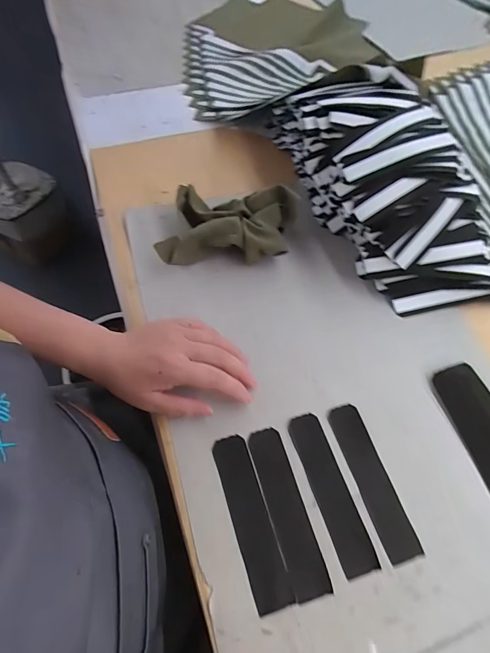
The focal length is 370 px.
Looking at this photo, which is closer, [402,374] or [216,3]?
[402,374]

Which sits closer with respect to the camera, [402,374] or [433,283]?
[402,374]

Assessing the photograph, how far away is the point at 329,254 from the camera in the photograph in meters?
0.454

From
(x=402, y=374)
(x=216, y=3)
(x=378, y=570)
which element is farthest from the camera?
(x=216, y=3)

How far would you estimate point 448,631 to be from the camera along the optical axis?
29.6 centimetres

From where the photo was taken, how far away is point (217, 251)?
0.438 m

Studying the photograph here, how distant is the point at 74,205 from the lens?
1165 millimetres

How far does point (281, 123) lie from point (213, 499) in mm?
515

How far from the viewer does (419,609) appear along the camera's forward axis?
302 mm

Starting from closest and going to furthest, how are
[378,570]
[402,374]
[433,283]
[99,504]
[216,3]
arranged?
[99,504], [378,570], [402,374], [433,283], [216,3]

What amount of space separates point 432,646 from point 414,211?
1.324 feet

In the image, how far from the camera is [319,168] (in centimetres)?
45.4

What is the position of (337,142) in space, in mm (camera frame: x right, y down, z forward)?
(107, -213, 429)

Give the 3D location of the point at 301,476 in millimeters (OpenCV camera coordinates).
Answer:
(52, 139, 341)

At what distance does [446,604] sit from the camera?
306mm

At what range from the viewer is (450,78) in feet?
2.230

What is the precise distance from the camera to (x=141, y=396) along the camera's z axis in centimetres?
34.7

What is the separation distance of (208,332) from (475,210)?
0.352 m

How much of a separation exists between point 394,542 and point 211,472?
0.172 metres

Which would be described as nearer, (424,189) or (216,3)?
(424,189)

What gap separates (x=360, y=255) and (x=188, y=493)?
1.056 ft

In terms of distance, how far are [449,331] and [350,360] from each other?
132 millimetres

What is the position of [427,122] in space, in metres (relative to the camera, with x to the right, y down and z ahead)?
(0.219, -0.245, 0.443)
